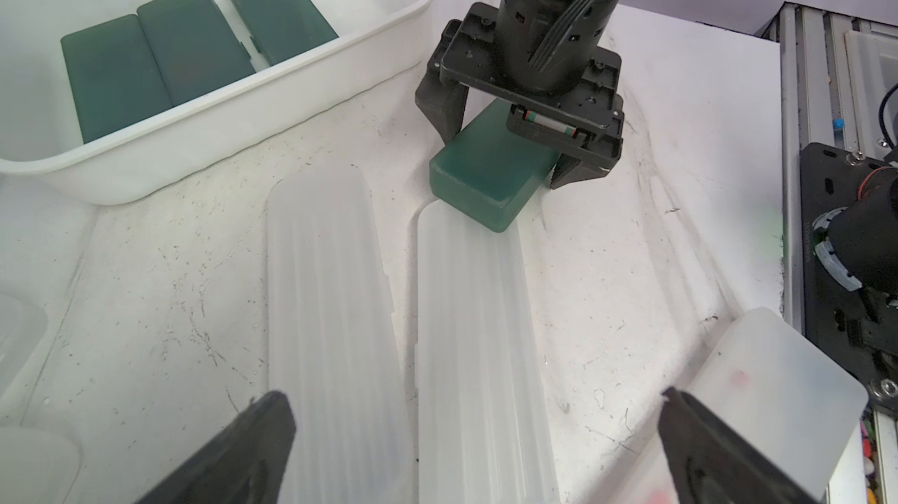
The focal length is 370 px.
(1) How far ahead of the fingertips is the translucent dark green pencil case at (477, 173), measured along the gripper's pointing direction?
Solution: 18.2 cm.
(2) How much does the wrist need to advance for the fingertips to be even with the white storage box at (202, 105)?
Solution: 20.1 cm.
(3) Left or right: which way must the jaws travel to line up with the white storage box at (202, 105)?
Solution: Left.
(4) How far left or right of the fingertips is the translucent dark green pencil case at (477, 173)?
Solution: Left: 0.4 cm.
